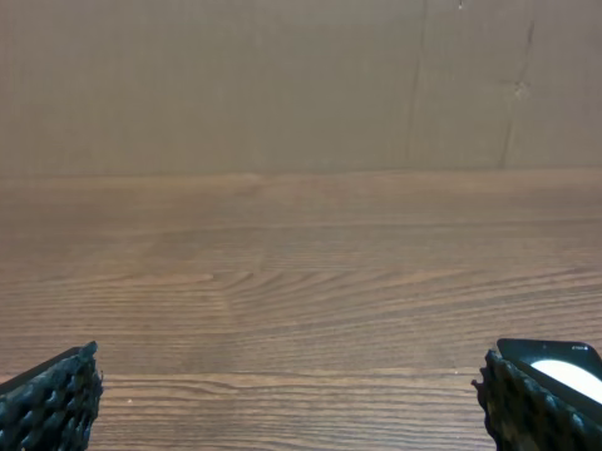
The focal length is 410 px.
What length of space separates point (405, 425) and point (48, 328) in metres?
0.296

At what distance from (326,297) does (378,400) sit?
11.2 centimetres

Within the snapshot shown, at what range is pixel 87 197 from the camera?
56.2cm

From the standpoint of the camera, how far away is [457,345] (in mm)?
320

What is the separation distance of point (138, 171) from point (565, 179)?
24.76 inches

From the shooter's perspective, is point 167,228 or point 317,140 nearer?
point 167,228

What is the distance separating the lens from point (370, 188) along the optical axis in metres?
0.566

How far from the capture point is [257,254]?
1.419 feet

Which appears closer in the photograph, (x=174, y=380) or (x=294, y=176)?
(x=174, y=380)

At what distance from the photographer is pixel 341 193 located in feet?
1.822

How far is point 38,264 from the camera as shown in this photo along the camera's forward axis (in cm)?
42.3

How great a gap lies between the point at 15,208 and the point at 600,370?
655 millimetres

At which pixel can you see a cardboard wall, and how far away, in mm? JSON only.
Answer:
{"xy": [205, 87], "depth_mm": 567}

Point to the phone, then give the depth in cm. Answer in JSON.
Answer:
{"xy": [576, 375], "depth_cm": 28.5}

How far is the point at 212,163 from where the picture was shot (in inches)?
24.39

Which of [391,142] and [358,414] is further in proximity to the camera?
[391,142]

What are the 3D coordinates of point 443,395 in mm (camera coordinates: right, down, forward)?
(98, 118, 282)

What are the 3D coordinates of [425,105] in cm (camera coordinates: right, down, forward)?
(17.7, -17.0, 58.1)

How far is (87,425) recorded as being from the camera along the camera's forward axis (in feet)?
0.297
